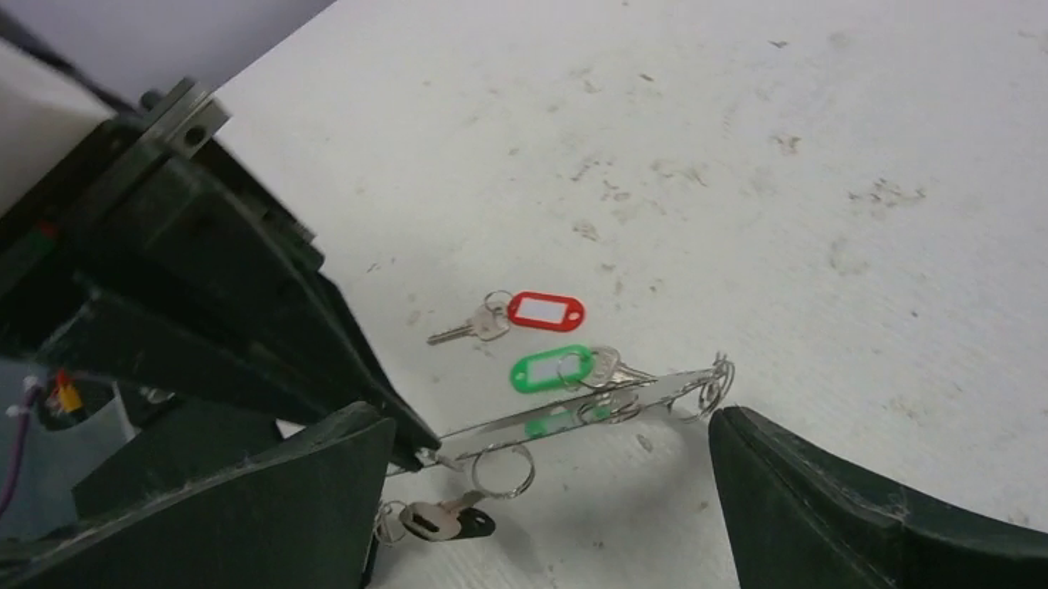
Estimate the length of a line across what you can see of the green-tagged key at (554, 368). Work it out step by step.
Actual size: about 4.8 cm
Endpoints: (510, 381), (592, 359)
Size in pixels = sqrt((592 - 510)^2 + (381 - 359)^2) = 85 px
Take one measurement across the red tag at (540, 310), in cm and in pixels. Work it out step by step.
Actual size: about 4.9 cm
Endpoints: (506, 306), (584, 317)
Size in pixels = sqrt((584 - 506)^2 + (317 - 306)^2) = 79 px
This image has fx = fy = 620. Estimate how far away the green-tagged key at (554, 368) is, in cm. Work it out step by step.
Depth = focal length * actual size / size in pixels = 620 * 4.8 / 85 = 35.0 cm
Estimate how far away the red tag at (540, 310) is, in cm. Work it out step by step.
Depth = focal length * actual size / size in pixels = 620 * 4.9 / 79 = 38.5 cm
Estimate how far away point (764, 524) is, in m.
0.111
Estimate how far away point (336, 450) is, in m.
0.115
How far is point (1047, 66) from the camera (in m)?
0.351
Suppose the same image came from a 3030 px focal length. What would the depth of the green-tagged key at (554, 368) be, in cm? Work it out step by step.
Depth = focal length * actual size / size in pixels = 3030 * 4.8 / 85 = 171.1 cm
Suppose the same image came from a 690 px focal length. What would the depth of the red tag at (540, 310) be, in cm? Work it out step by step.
Depth = focal length * actual size / size in pixels = 690 * 4.9 / 79 = 42.8 cm
